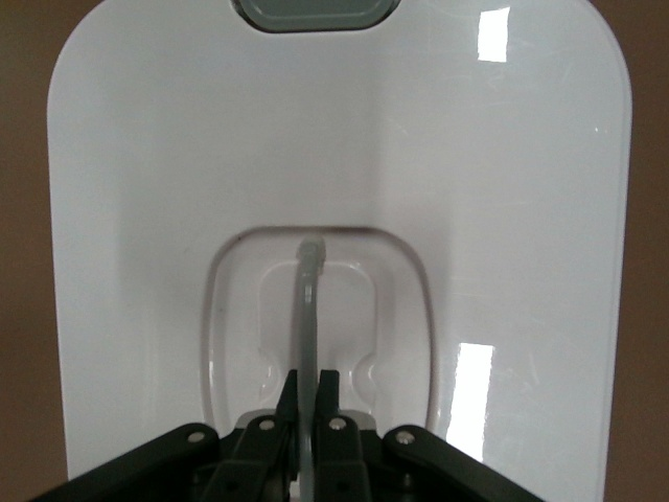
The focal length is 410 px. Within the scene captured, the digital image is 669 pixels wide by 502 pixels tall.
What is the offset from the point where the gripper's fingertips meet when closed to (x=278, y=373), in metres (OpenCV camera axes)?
(-0.014, -0.013, 0.002)

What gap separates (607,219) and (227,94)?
15.2 cm

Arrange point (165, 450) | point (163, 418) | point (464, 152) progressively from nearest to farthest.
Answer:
point (165, 450) → point (464, 152) → point (163, 418)

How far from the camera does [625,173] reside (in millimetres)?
149

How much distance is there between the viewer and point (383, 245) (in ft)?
0.514

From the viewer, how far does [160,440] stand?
10.9cm

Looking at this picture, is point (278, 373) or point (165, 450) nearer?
point (165, 450)

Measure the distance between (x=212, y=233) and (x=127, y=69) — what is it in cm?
7.1

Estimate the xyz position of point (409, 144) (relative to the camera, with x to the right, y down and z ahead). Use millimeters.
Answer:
(27, -41, 151)

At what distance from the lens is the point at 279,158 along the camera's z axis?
0.513 feet

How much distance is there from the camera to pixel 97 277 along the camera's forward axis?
16.5 centimetres

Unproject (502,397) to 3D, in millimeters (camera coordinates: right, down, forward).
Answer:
(64, 56, 158)

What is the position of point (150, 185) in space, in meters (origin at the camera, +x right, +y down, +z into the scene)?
(-0.076, -0.028, 0.164)

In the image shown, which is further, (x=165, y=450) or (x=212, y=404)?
(x=212, y=404)

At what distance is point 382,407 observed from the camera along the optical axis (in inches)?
6.42

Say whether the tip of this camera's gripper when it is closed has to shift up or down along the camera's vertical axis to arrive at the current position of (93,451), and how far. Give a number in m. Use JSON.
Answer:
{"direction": "down", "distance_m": 0.023}

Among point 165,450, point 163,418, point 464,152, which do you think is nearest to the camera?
point 165,450

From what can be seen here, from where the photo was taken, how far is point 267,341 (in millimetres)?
165

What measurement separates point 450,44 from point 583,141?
0.061 metres

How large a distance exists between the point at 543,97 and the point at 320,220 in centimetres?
9.3

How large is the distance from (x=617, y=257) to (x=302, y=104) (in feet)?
0.432

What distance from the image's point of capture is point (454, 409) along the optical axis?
0.160 meters

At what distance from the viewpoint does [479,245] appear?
0.500 feet

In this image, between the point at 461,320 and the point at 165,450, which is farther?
the point at 461,320

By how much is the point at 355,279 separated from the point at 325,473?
80 millimetres

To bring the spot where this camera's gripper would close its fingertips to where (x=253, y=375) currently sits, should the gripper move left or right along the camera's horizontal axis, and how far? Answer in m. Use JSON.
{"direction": "left", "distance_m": 0.025}

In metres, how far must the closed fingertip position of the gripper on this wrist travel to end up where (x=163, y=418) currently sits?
0.064
